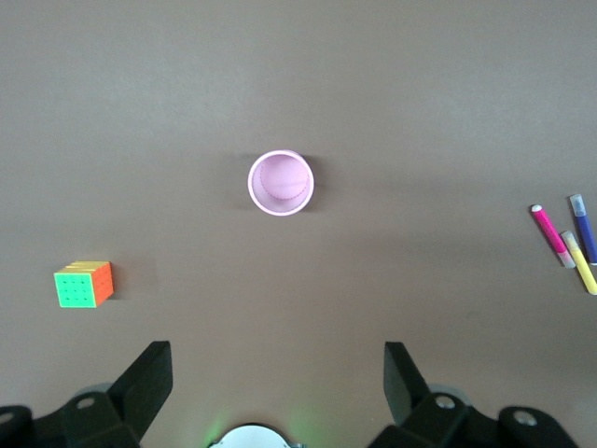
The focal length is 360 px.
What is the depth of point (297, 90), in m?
0.556
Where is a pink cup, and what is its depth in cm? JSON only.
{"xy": [281, 182], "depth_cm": 58.7}
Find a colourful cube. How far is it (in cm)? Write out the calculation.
Location: (85, 284)
Edges: (84, 261), (84, 307)
Size in the image = 307 - 261 = 46 px
True size ≈ 7.8 cm
Depth = focal length · true size / size in the image = 360 · 7.8 / 46 = 61.0 cm
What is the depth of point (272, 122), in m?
0.569
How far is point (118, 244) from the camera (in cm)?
62.0
